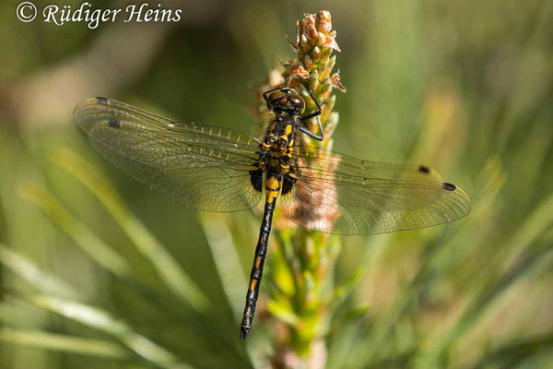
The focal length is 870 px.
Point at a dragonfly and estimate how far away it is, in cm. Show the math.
Position in the image: (270, 169)
Edges: (76, 122), (466, 213)
Size in pixels = sqrt((466 - 76)**2 + (213 - 122)**2) = 400 px
True size ~ 5.6 cm
Distance = focal length * true size / size in pixels = 870 * 5.6 / 400 = 12.2 cm
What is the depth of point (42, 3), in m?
0.14
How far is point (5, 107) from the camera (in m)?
0.15
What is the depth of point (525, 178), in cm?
13.2
